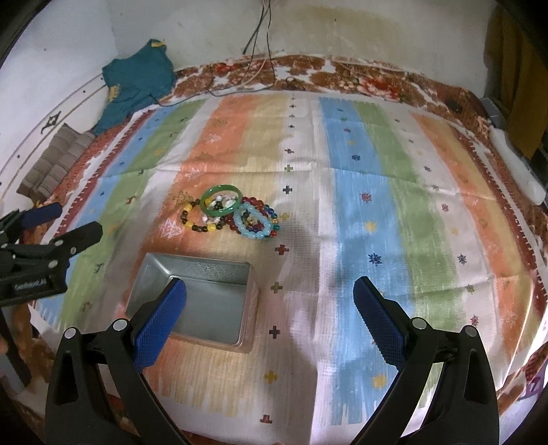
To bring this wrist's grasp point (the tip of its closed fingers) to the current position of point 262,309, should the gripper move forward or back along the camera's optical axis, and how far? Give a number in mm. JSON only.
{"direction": "forward", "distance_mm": 117}

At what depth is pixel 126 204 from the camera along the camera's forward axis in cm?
36.7

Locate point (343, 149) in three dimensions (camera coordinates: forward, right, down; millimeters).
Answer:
(424, 153, -163)

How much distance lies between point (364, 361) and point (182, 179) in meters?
0.439

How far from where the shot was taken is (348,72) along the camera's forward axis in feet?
2.208

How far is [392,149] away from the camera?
42.5cm

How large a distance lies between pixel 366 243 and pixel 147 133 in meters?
0.675

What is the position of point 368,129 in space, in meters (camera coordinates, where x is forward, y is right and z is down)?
(0.476, 0.248, -0.248)

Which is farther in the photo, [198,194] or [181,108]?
[181,108]

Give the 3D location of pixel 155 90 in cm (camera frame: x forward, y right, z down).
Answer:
(69.3, -53.1, -59.9)

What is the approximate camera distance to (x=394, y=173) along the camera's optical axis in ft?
1.238

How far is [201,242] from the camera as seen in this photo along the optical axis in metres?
0.314

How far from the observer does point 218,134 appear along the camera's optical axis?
1.581 feet

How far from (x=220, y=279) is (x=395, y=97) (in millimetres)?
861

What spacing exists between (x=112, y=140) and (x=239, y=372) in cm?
81.8

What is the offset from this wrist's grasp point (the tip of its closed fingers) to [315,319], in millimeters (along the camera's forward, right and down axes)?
(100, 48, 77)

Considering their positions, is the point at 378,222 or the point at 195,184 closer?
the point at 378,222

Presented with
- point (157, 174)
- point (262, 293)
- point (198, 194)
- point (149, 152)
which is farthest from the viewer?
point (149, 152)

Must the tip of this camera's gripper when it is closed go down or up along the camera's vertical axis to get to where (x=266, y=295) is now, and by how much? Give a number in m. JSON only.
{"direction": "down", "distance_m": 0.055}

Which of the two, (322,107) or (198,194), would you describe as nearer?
(198,194)

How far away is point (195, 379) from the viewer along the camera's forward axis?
0.614 ft

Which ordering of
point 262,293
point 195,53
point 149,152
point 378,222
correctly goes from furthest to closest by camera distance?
1. point 195,53
2. point 149,152
3. point 378,222
4. point 262,293

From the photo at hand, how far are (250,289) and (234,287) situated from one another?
0.185 ft

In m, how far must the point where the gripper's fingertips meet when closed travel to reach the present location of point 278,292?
0.134

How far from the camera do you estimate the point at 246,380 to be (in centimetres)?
19.0

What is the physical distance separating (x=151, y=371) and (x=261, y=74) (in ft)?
3.174

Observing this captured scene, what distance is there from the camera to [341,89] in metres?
0.638
